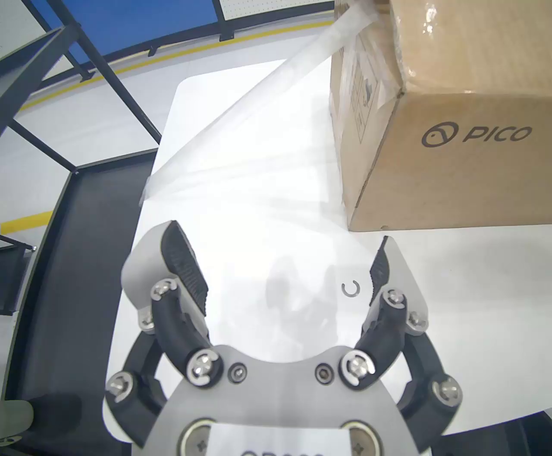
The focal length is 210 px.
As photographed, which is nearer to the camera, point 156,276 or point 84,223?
point 156,276

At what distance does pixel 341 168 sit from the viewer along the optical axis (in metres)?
0.254

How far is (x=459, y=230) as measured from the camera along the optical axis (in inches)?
8.90

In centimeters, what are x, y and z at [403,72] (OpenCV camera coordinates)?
(6.0, -7.8, 9.7)

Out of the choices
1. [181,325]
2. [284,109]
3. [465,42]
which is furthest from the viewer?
[284,109]

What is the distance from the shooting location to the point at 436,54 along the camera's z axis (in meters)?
0.094

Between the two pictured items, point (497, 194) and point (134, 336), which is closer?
point (497, 194)

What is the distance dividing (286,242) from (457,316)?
0.188 m

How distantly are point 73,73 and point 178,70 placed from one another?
4.073ft

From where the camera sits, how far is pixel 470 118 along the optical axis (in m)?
0.103

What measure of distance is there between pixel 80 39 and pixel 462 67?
628 millimetres

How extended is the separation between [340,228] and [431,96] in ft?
0.534

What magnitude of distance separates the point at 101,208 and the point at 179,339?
712 millimetres

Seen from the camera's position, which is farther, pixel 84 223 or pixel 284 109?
pixel 84 223

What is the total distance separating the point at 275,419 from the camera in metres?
0.051

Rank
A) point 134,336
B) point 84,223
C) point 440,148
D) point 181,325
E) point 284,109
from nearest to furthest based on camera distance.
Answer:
1. point 181,325
2. point 440,148
3. point 134,336
4. point 284,109
5. point 84,223

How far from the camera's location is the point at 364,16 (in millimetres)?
129

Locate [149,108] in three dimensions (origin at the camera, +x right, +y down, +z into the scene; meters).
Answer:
(-0.983, -0.888, 1.469)

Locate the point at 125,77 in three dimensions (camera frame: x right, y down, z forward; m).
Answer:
(-1.421, -1.369, 1.754)

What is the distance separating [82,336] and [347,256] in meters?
0.570

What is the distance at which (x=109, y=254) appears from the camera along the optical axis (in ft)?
1.639

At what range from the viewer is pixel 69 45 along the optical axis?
0.347 m

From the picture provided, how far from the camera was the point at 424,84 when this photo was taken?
9.5 cm
